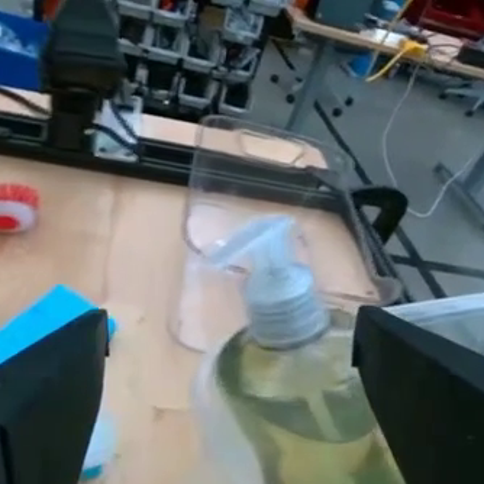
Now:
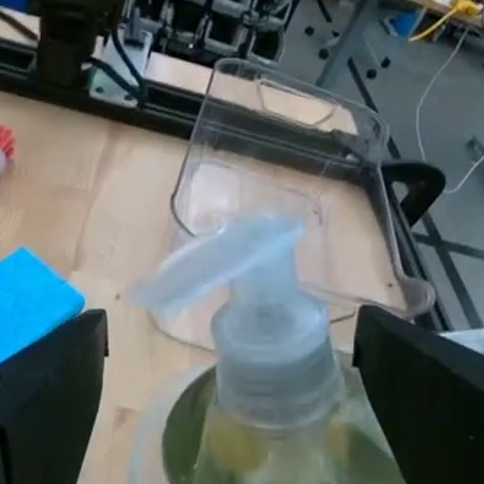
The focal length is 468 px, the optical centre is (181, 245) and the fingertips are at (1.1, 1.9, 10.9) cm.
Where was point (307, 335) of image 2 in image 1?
[300, 284]
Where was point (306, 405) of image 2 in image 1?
[305, 332]
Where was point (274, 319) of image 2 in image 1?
[279, 276]
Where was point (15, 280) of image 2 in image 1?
[58, 311]
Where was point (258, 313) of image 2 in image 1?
[269, 273]
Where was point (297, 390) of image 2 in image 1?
[298, 323]
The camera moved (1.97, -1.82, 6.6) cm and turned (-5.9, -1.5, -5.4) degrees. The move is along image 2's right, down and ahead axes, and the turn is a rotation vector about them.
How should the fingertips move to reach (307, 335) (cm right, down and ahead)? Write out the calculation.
Same point in image 1: (300, 284)
Lens distortion: small
With the camera's turn undone = (300, 284) rotated by (5.9, 1.5, 5.4) degrees = (311, 248)
Parallax in y = 248 − 335 = -87 px
Pixels from centre = 248 − 245 = 3 px
Depth = (focal length × move down − pixels from centre × move ahead) ÷ parallax = (468 × (-1.82) − 3 × 6.6) ÷ (-87) = (-851.76 − 19.8) ÷ (-87) = -871.56 ÷ (-87) = 10.0 cm
Right of the camera = (x − centre x) × depth ÷ focal length = (307 − 181) × 10.0 ÷ 468 = 2.7 cm
Down from the camera = (y − centre y) × depth ÷ focal length = (335 − 245) × 10.0 ÷ 468 = 1.9 cm
From the fingertips = (right, down, depth) − fingertips = (2.7, 1.9, 10.0) − (1.1, 1.9, 10.9) = (1.6, 0.0, -0.9) cm
Would closing now pinch that exact spot? yes
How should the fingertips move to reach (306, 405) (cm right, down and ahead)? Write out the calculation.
Same point in image 1: (305, 332)
Lens distortion: small
With the camera's turn undone = (305, 332) rotated by (5.9, 1.5, 5.4) degrees = (310, 295)
Parallax in y = 295 − 405 = -110 px
Pixels from centre = 295 − 245 = 50 px
Depth = (focal length × move down − pixels from centre × move ahead) ÷ parallax = (468 × (-1.82) − 50 × 6.6) ÷ (-110) = (-851.76 − 330) ÷ (-110) = -1181.76 ÷ (-110) = 10.7 cm
Right of the camera = (x − centre x) × depth ÷ focal length = (306 − 181) × 10.7 ÷ 468 = 2.9 cm
Down from the camera = (y − centre y) × depth ÷ focal length = (405 − 245) × 10.7 ÷ 468 = 3.7 cm
From the fingertips = (right, down, depth) − fingertips = (2.9, 3.7, 10.7) − (1.1, 1.9, 10.9) = (1.8, 1.8, -0.2) cm
Would closing now pinch that exact spot? maybe
